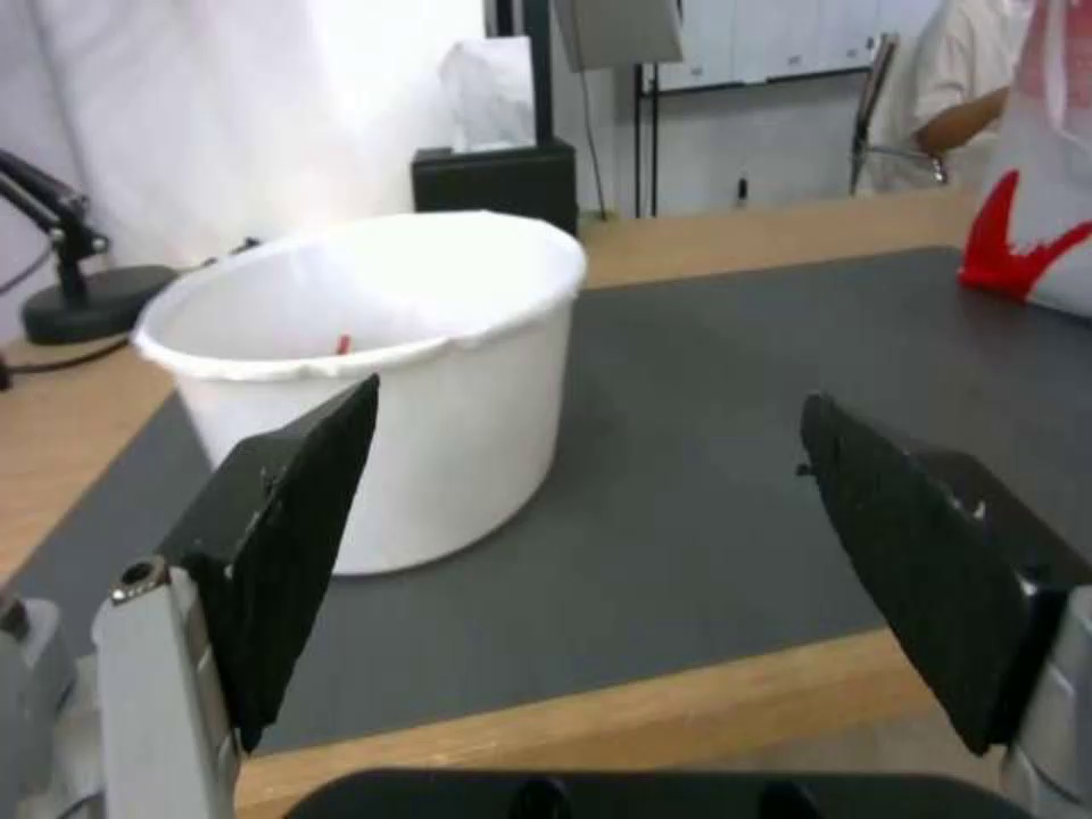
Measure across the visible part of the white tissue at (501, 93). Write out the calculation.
Real size ≈ 10.4 cm
Opposite edges: (448, 97), (532, 91)
Apparent size = √((532 - 448)² + (97 - 91)²) = 84 px
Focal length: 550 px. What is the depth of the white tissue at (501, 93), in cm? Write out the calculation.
Distance from the camera = focal length · real size / apparent size = 550 · 10.4 / 84 = 68.1 cm
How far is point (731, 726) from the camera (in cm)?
21.0
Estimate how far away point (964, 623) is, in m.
0.081
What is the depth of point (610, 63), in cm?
195.3
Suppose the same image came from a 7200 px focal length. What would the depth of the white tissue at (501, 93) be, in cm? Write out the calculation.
Distance from the camera = focal length · real size / apparent size = 7200 · 10.4 / 84 = 891.4 cm
